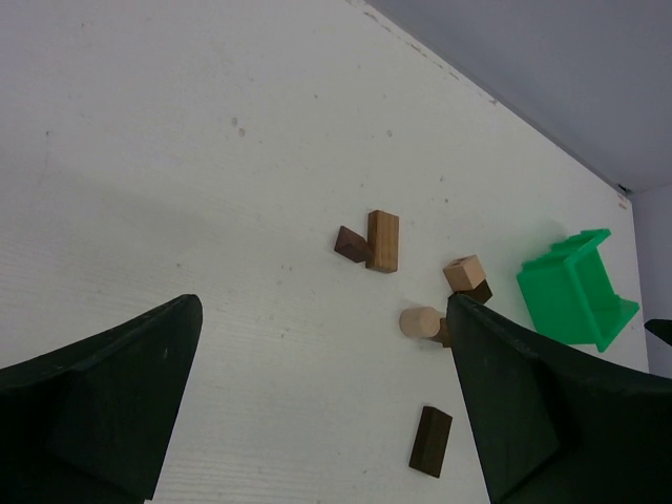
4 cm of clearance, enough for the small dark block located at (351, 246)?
Yes.

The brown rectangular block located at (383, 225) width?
3.2 cm.

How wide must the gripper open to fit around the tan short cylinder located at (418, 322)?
3.9 cm.

